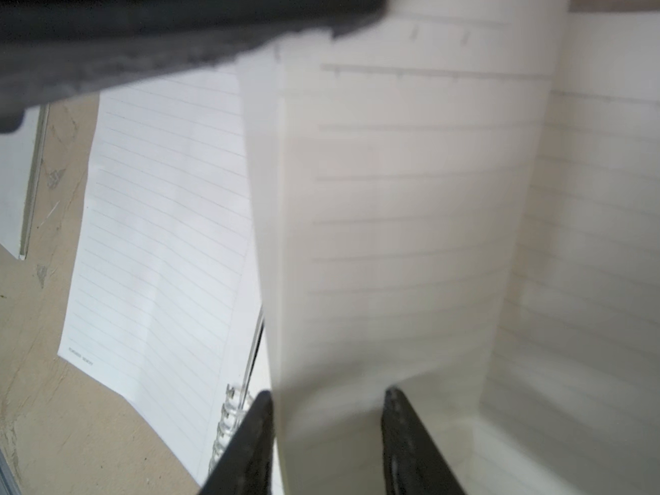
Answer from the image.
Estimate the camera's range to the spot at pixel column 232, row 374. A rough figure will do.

168 mm

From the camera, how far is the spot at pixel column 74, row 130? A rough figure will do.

228 mm

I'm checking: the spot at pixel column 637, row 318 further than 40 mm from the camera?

Yes

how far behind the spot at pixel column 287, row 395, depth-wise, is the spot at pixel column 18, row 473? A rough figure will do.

215 mm

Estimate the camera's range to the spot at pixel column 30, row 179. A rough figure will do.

258 mm

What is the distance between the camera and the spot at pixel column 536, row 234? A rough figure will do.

103 mm

